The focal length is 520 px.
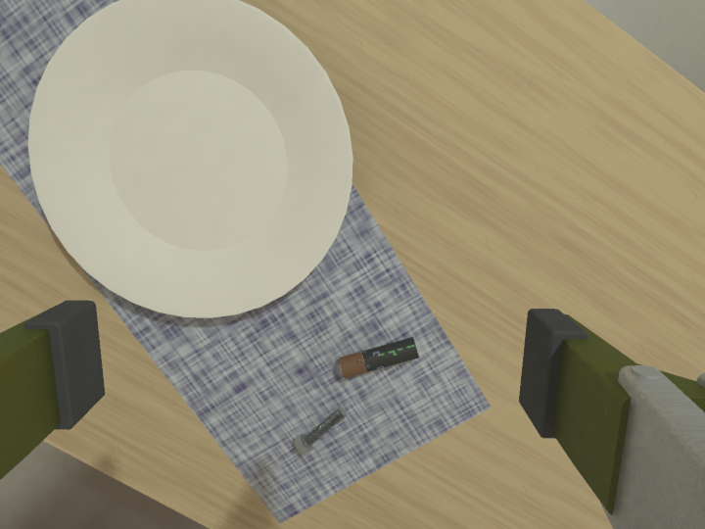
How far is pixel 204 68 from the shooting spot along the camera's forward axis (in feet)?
1.264

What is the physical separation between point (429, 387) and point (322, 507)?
0.154 m

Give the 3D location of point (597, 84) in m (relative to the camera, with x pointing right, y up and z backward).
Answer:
(0.186, 0.136, -0.394)

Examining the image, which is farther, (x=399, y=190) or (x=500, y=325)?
(x=500, y=325)

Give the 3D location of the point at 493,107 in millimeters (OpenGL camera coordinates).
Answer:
(108, 120, -398)

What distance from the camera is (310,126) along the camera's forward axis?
388 mm

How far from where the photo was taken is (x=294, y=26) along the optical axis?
0.384m

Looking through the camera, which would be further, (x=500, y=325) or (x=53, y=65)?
(x=500, y=325)

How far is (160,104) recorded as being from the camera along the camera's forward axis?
39.2 cm

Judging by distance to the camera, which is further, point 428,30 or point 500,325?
point 500,325

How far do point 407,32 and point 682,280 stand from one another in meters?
0.301

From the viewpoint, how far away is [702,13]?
3.615 ft

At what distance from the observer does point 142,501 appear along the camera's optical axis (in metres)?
1.378

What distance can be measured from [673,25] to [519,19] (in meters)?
0.972

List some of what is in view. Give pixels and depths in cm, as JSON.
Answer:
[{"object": "bolt", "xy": [318, 431], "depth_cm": 45.0}, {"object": "plate", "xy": [190, 155], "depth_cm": 40.1}, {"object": "battery", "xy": [378, 358], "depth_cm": 42.7}]

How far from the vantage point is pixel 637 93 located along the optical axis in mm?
396

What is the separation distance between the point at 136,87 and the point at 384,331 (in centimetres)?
27.2

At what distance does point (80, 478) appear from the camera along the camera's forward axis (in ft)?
4.463
